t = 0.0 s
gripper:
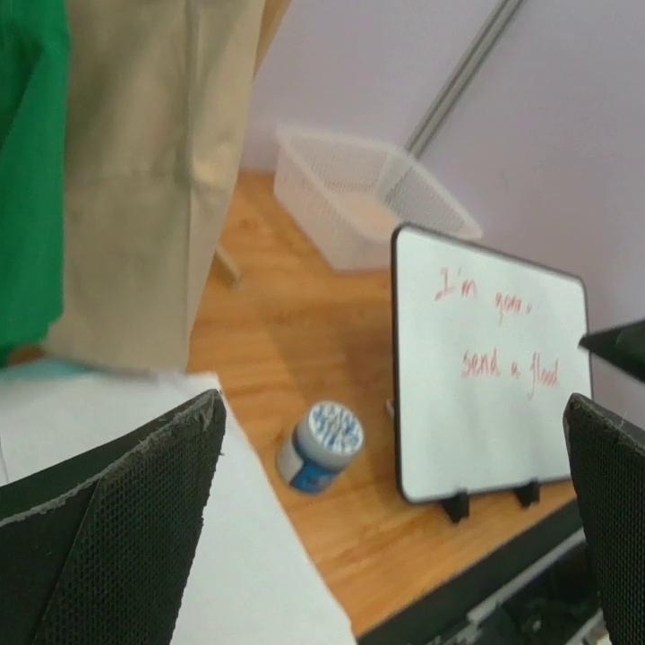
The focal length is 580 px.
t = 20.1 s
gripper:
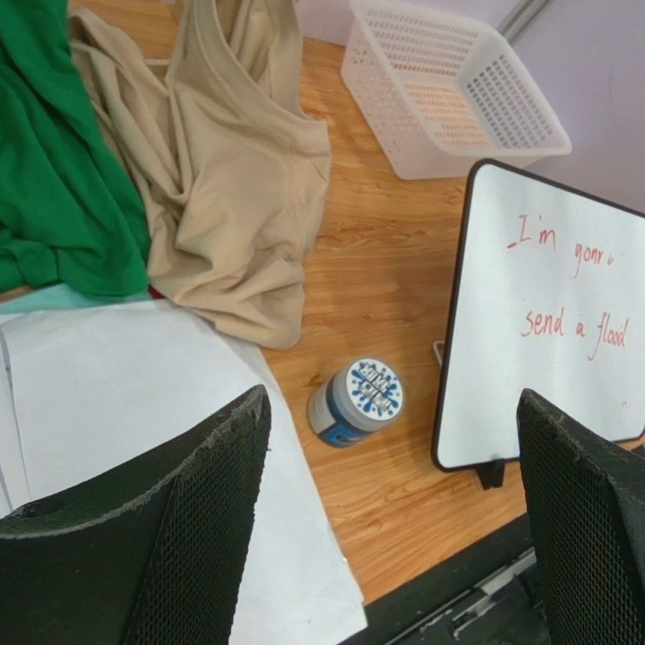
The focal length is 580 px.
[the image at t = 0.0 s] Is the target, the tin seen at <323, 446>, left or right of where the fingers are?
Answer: Left, judging by the image.
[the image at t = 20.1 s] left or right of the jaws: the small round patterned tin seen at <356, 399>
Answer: Hmm, left.
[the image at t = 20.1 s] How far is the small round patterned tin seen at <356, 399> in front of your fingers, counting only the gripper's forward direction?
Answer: Roughly 7.4 inches ahead of the tips.
